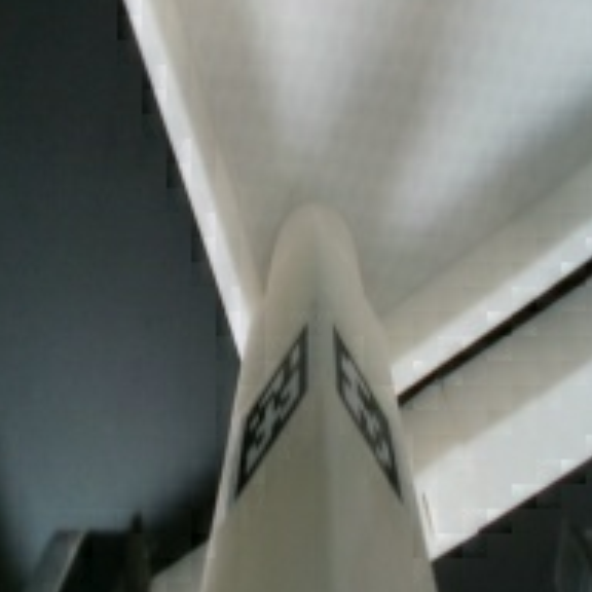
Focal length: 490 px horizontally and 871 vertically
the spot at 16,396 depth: 200mm.
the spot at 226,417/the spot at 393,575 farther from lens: The spot at 226,417.
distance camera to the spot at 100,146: 180mm.
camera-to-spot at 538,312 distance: 186mm.
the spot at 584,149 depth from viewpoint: 173mm.
